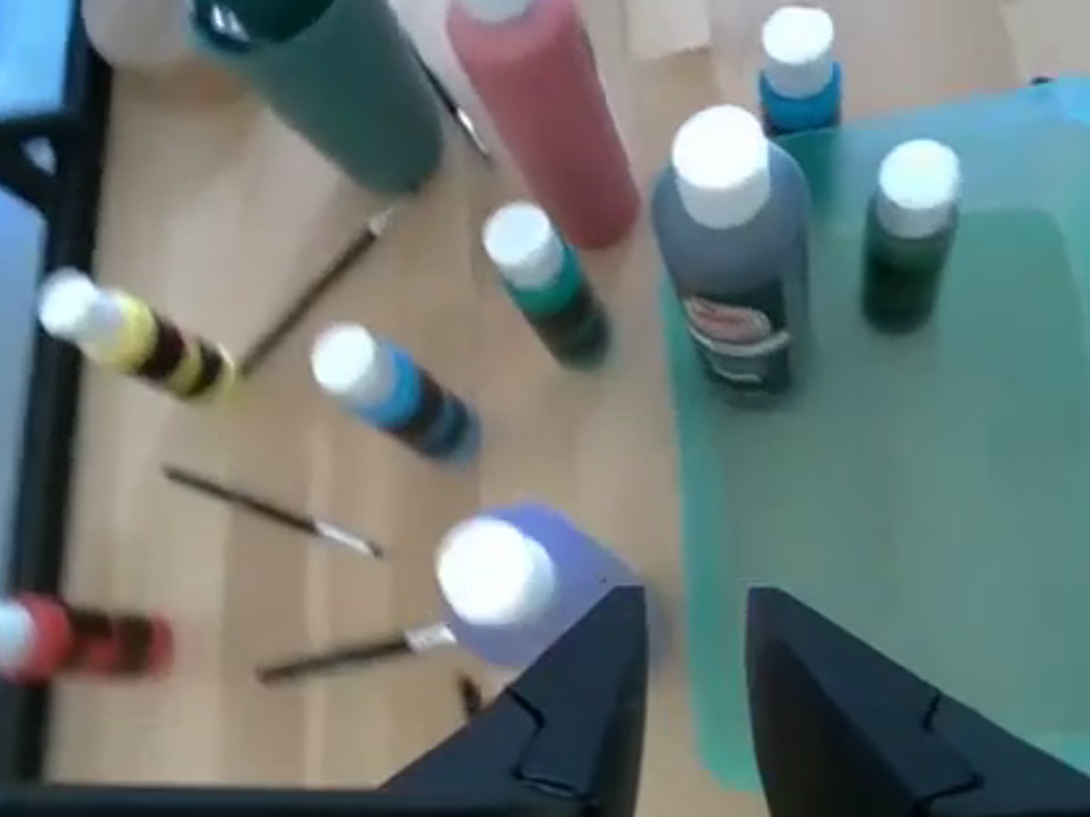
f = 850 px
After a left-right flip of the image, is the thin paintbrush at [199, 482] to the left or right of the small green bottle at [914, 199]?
right

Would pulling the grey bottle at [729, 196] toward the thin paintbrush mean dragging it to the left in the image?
yes

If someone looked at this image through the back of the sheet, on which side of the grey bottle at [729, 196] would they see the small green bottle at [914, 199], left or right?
left

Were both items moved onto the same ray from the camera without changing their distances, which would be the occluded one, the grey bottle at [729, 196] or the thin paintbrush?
the thin paintbrush

